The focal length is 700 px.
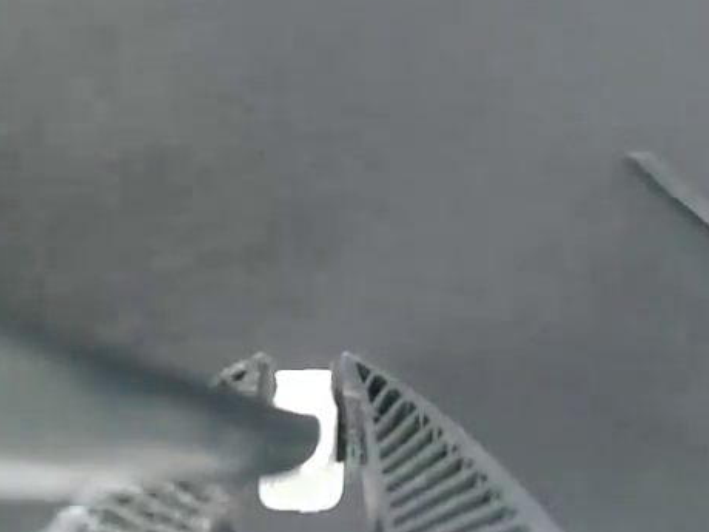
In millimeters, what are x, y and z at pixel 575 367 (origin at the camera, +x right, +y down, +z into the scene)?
(67, 31, 212)

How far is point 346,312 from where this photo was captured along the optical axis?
8.06 inches

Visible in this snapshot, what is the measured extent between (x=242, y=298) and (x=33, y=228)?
0.061 m

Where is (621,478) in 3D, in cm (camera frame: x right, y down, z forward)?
(7.9, 6.3, 20.5)

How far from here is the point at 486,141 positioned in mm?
230

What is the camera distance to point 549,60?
0.802 feet

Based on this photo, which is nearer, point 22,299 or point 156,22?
point 22,299

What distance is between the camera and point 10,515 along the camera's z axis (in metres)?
0.174

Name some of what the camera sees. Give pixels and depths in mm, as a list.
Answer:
- small white plug [305,492]: 116 mm

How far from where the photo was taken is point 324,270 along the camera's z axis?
207mm

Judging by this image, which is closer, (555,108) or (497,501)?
(497,501)

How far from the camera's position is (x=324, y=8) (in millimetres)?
235

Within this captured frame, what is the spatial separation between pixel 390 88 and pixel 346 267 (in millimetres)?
64

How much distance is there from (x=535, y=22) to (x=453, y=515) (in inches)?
7.97

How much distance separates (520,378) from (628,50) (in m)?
0.128

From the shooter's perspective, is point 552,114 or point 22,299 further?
point 552,114

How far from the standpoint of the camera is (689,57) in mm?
255

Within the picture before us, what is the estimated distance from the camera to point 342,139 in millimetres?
221
